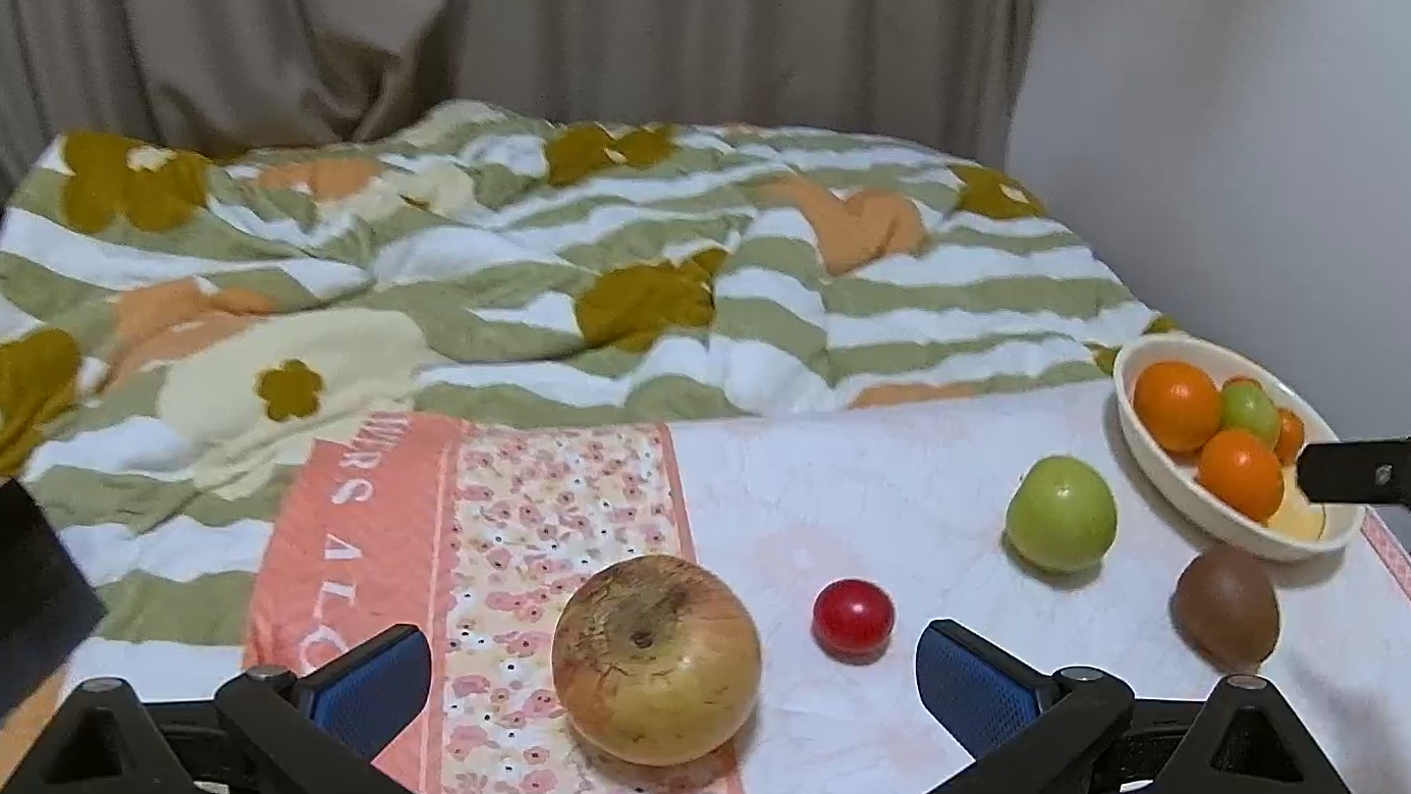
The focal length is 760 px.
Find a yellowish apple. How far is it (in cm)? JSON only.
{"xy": [657, 660], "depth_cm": 23.3}
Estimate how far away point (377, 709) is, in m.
0.117
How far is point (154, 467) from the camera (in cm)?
60.2
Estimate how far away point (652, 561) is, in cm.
26.1
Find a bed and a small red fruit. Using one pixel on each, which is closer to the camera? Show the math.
Bed: at (574, 278), depth ≈ 84.7 cm
Small red fruit: at (854, 617), depth ≈ 29.2 cm
Comparison: 29.2 < 84.7
Closer: small red fruit
